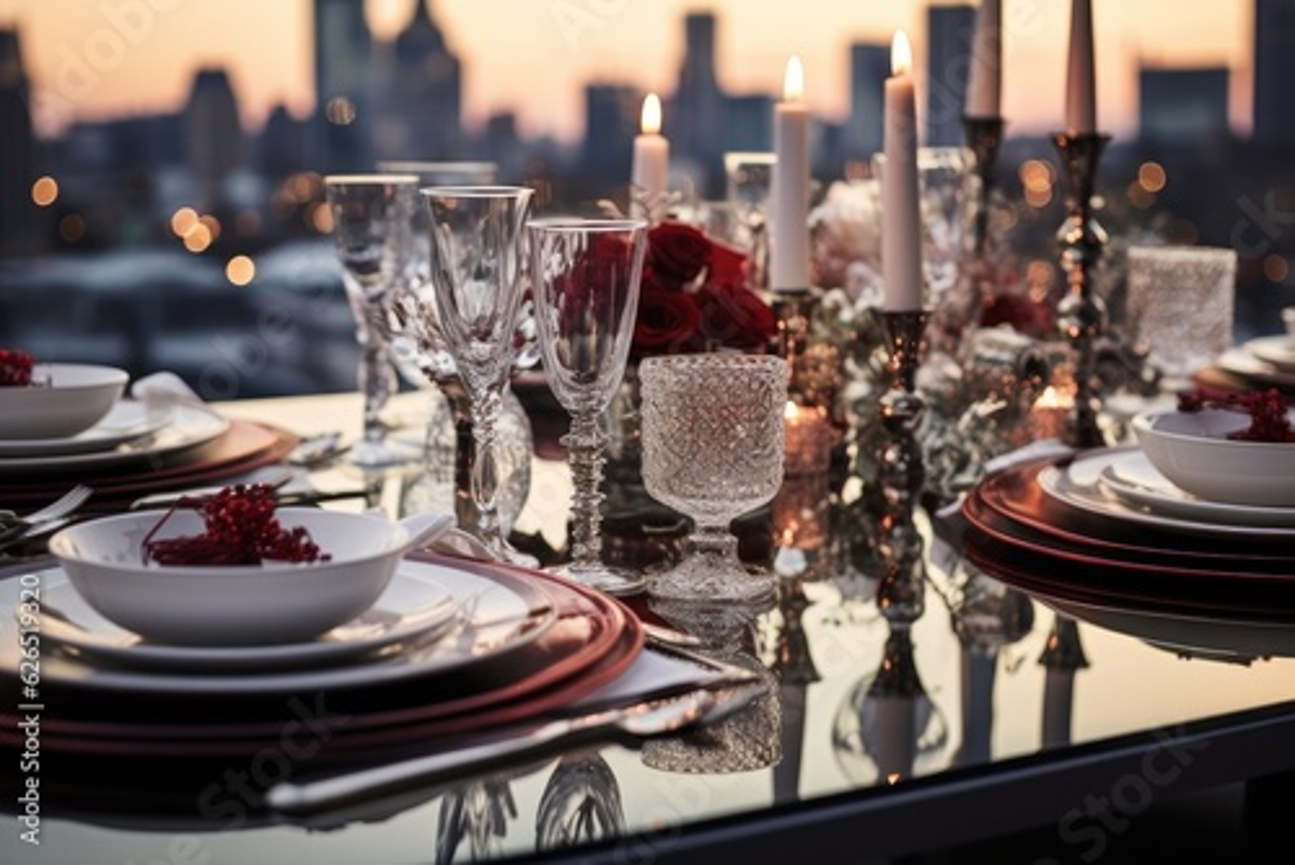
Report the depth value at the white ceramic plate at (x=343, y=643). [metres] Answer: 1.27
Could you figure out which of the cutlery at (x=493, y=752) and the silver candlestick at (x=1081, y=280) is farther away? Answer: silver candlestick
If I drew a straight line from the white bowl at (x=236, y=586) to the white ceramic plate at (x=343, y=643), how long would it be, in metres? Answer: 0.05
From this vantage point, how far off is pixel (x=511, y=205), in metres? Answer: 1.55
Could you estimate how far the stemmed wine glass at (x=586, y=358) is from the camera, in metres? Answer: 1.56
From this vantage point, how far off is the white bowl at (x=236, y=586), in metres? Answer: 1.26
If you measured straight from the stemmed wine glass at (x=586, y=358) to the metal candle holder at (x=902, y=472) with a ruler, what would you get, in metres? Answer: 0.33
Does the camera see pixel (x=1252, y=503) at a greater distance than pixel (x=760, y=697)? Answer: yes
